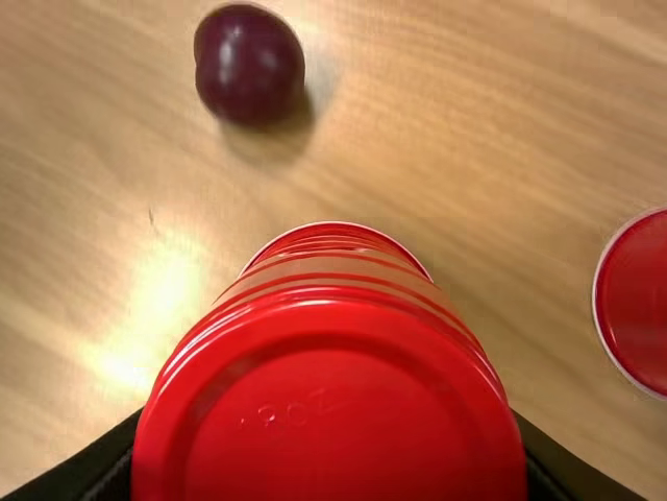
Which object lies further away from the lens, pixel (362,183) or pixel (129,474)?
pixel (362,183)
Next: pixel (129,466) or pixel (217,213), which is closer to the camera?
pixel (129,466)
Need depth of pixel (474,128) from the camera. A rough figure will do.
21 cm
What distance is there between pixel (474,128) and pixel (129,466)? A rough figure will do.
21 cm
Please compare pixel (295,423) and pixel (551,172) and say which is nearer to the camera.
pixel (295,423)
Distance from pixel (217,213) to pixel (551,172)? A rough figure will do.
17 cm
